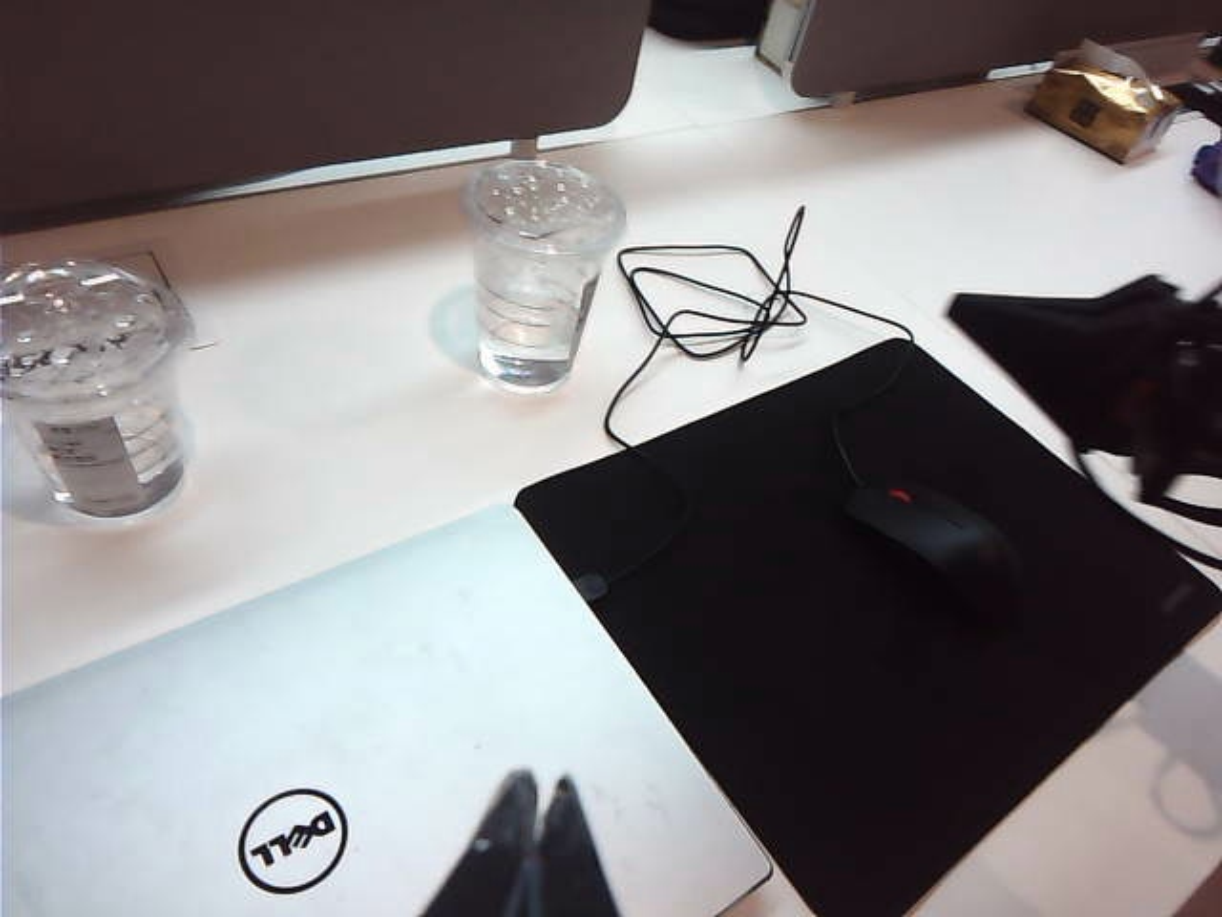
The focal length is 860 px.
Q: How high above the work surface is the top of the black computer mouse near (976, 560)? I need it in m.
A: ~0.034 meters
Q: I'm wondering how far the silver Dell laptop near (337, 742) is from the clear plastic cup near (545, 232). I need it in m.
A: ~0.287 meters
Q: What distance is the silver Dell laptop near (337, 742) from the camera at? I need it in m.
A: ~0.373 meters
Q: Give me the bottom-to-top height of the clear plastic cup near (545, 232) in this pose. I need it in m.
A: ~0.123 meters
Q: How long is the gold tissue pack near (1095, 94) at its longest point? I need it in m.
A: ~0.143 meters
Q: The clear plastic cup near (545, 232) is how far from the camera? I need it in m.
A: ~0.490 meters
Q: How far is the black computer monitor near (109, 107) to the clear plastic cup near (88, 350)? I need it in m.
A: ~0.260 meters
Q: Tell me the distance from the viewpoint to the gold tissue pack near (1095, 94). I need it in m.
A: ~0.986 meters
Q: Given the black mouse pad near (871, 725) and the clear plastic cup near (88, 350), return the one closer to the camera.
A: the clear plastic cup
